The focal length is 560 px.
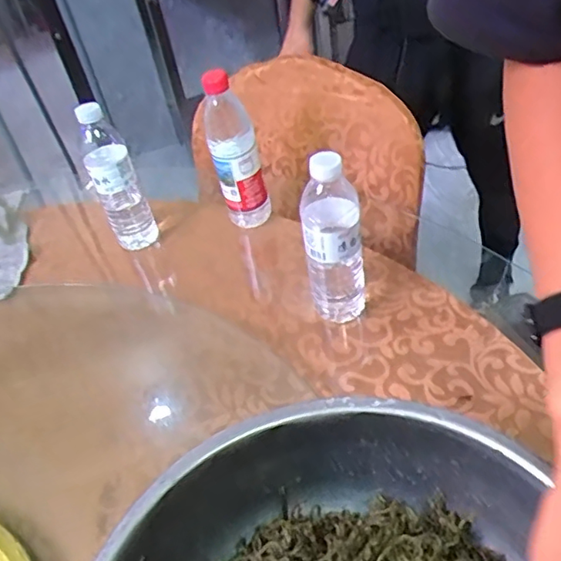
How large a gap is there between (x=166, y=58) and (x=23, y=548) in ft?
5.743

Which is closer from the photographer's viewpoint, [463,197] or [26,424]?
[26,424]

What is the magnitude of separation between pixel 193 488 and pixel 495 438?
218 millimetres

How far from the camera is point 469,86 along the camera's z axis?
107.0 cm

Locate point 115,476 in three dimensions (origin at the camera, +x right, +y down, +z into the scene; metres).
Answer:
(-0.174, 0.206, 0.587)

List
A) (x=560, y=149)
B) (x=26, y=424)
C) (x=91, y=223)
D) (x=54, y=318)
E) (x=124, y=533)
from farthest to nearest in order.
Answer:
(x=91, y=223) → (x=54, y=318) → (x=26, y=424) → (x=124, y=533) → (x=560, y=149)

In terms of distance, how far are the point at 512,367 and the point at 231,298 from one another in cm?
35.4

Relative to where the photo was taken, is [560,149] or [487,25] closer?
[560,149]

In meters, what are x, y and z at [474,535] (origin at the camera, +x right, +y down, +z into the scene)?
(0.149, 0.197, 0.430)

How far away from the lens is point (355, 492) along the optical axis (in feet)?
1.530

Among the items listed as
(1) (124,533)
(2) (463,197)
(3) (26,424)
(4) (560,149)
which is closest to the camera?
(4) (560,149)

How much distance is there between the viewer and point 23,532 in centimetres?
55.4

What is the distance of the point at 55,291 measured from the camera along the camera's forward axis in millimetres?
769

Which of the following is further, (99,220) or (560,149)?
(99,220)

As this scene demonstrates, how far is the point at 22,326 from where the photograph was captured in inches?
29.40

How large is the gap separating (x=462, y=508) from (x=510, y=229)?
1.126 meters

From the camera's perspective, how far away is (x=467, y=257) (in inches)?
72.59

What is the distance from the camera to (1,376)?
0.714m

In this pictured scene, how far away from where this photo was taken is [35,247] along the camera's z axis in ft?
2.937

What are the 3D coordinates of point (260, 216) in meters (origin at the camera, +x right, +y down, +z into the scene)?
(-0.029, -0.094, 0.817)

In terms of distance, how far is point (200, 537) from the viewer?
0.431 meters

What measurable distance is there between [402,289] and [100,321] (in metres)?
0.397

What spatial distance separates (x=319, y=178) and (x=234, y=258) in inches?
11.62
